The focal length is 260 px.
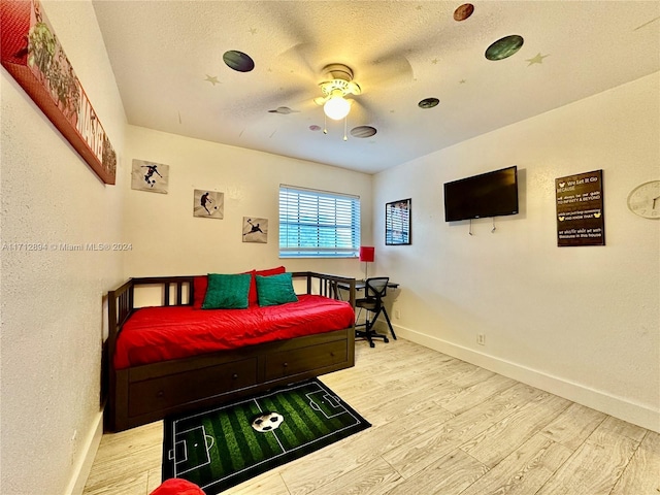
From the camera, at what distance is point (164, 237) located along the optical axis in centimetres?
277

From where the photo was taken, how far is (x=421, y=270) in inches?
135

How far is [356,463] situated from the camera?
1.49m

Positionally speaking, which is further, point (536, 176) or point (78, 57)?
point (536, 176)

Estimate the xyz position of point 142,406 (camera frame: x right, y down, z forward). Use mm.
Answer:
(-1271, 1082, 1794)

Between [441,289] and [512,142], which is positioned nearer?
[512,142]

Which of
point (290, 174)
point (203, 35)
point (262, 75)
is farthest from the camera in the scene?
point (290, 174)

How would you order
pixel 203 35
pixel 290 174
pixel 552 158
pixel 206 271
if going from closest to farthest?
pixel 203 35
pixel 552 158
pixel 206 271
pixel 290 174

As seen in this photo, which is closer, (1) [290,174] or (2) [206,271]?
(2) [206,271]

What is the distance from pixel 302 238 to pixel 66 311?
8.82 feet

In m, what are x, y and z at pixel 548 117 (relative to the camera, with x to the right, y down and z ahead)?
(1.90, -1.14, 2.30)

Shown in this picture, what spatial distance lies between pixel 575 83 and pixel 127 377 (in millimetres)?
3746

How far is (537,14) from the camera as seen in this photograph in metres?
1.37

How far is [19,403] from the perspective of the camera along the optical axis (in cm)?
78

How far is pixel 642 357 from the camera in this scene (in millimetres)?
1848

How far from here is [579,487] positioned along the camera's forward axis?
4.45ft

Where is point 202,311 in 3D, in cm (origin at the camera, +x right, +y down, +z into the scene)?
(-118, 59, 244)

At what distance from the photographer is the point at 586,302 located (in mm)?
2100

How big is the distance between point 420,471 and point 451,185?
2663 mm

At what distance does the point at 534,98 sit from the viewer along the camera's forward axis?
212cm

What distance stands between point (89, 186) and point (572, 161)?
3385mm

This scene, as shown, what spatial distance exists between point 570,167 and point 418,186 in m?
1.57

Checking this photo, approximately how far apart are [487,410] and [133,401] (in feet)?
8.24
